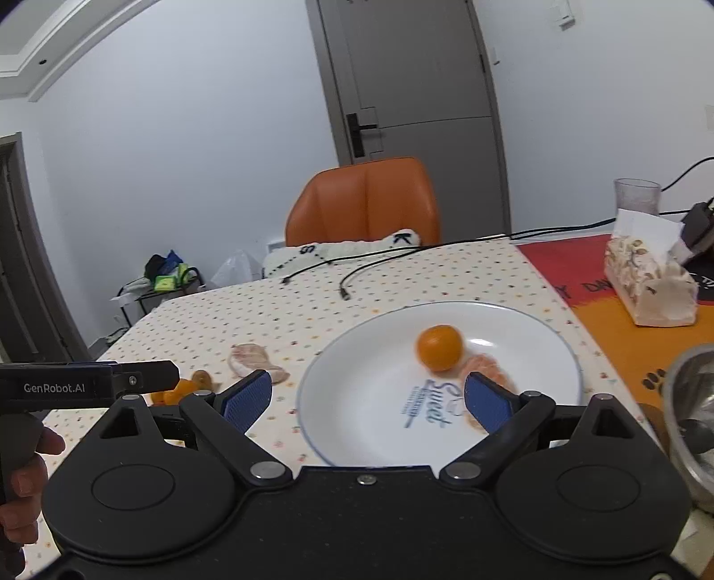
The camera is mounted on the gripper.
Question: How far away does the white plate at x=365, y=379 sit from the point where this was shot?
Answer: Estimated at 28.1 cm.

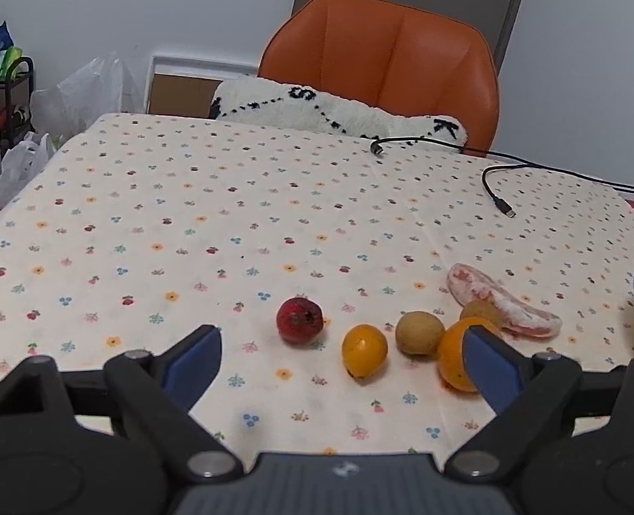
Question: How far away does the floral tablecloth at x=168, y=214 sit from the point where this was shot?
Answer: Estimated at 31.5 cm.

